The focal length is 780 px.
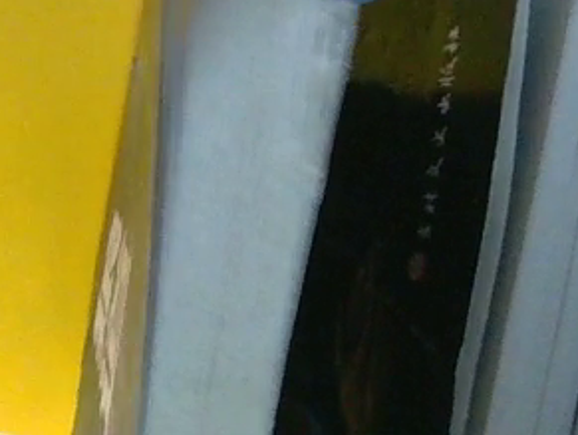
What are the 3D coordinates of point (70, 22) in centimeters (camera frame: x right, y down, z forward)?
(-8.7, -7.8, 30.5)

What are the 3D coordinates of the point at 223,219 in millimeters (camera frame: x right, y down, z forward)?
(-6, 0, 72)

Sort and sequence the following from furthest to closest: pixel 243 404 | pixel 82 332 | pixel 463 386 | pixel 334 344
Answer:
pixel 82 332 → pixel 334 344 → pixel 463 386 → pixel 243 404

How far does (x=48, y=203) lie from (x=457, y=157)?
205 mm

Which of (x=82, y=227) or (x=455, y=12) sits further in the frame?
(x=82, y=227)

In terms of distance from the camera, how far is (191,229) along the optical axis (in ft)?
0.235

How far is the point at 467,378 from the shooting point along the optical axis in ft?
0.416

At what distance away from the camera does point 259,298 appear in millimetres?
75

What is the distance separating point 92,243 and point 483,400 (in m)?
0.212

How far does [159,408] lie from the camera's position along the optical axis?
2.89 inches

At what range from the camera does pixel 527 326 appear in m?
0.129

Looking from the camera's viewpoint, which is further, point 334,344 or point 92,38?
point 92,38

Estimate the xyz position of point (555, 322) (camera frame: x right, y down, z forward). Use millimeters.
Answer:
(41, 17, 131)

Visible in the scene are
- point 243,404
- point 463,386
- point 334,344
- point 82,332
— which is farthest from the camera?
point 82,332

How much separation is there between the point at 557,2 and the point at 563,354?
0.181ft

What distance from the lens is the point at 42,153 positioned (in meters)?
0.299

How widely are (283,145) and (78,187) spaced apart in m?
0.248

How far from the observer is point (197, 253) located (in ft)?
0.237

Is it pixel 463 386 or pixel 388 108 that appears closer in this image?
pixel 463 386

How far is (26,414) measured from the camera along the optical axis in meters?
0.295

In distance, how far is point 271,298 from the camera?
0.075 m

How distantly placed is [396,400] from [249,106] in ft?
0.264
